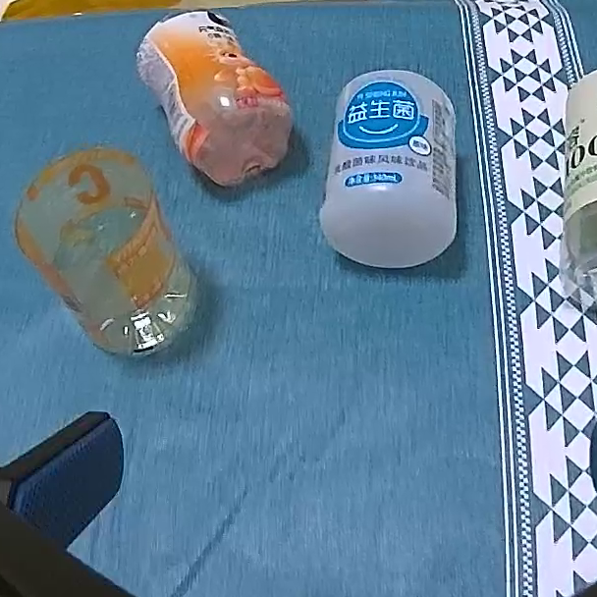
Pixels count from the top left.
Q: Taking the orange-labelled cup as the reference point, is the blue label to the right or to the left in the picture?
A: right
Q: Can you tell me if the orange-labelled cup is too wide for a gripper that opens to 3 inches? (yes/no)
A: No
